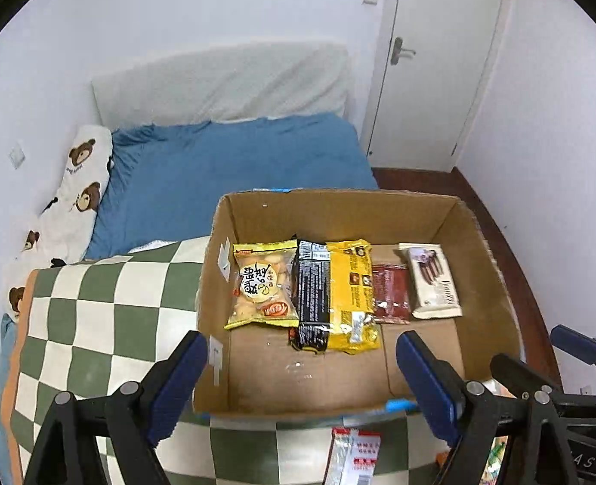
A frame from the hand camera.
**Say whether the surface at (x=400, y=60) sits closer to the lens than the surface at (x=410, y=215) does. Answer in JSON.**
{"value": false}

**If you stretched a string from the surface at (x=472, y=193) straight to the surface at (x=410, y=215), how long would it be (cm)? Answer in JSON.**
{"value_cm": 193.8}

**As seen in the photo, which lies farther from the camera: the surface at (x=472, y=193) or the surface at (x=222, y=345)? Answer in JSON.**
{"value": "surface at (x=472, y=193)"}

**Depth estimate for the surface at (x=433, y=349), please. Give it in cm. Answer in JSON.**
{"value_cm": 30.9}

